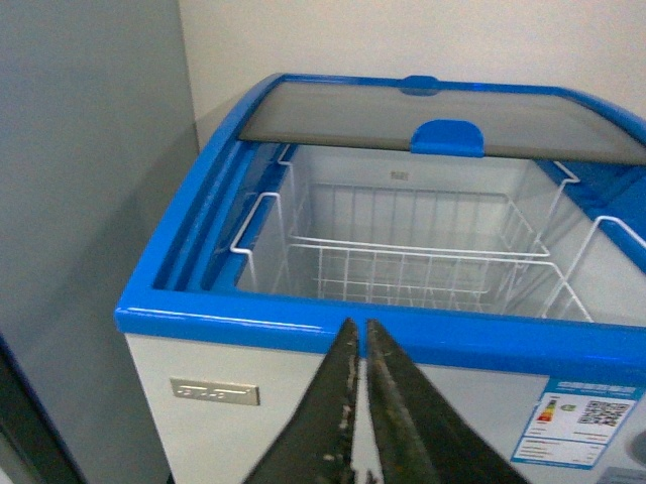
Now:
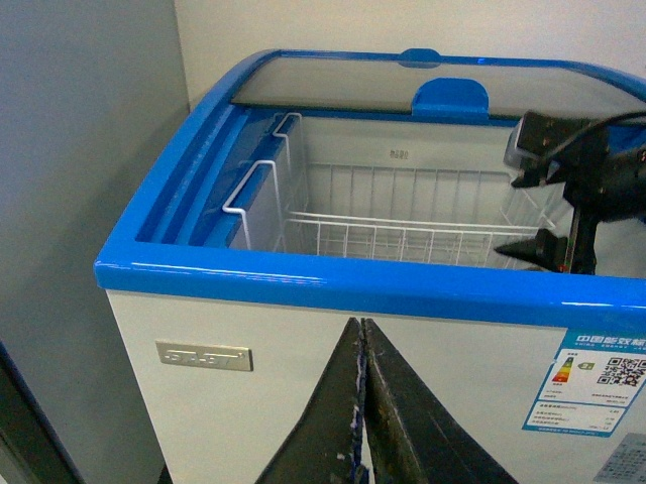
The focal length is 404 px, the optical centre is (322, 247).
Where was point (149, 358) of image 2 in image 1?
[163, 392]
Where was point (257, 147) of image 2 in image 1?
[263, 176]
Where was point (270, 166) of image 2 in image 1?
[274, 198]
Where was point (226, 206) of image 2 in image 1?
[234, 245]
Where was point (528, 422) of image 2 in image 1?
[515, 455]
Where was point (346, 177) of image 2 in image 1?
[348, 197]
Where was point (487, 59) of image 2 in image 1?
[485, 85]
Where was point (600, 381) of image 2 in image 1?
[581, 421]
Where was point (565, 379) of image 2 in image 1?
[549, 419]
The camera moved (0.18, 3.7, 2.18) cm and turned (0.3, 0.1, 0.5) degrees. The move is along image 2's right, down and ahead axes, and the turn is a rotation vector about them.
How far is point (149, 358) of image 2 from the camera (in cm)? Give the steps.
Match in image 1: (163, 392)
Lens distortion: small
Corrected for the turn = (163, 392) rotated by (-0.3, -0.1, -0.5) degrees = (163, 396)
Disparity in y = 396 - 358 = 38 px
Pixels from centre = 396 - 247 = 149 px
Depth = (focal length · move down - pixels from centre · move ahead) / disparity = (404 · 3.7 - 149 · 2.18) / 38 = (1494.8 - 324.82) / 38 = 1169.98 / 38 = 30.8 cm
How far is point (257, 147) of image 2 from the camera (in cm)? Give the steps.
Match in image 1: (263, 176)
Lens distortion: small
Corrected for the turn = (263, 176) rotated by (-0.3, -0.1, -0.5) degrees = (262, 179)
Disparity in y = 179 - 147 = 32 px
Pixels from centre = 179 - 247 = -68 px
Depth = (focal length · move down - pixels from centre · move ahead) / disparity = (404 · 3.7 - (-68) · 2.18) / 32 = (1494.8 - (-148.24)) / 32 = 1643.04 / 32 = 51.3 cm
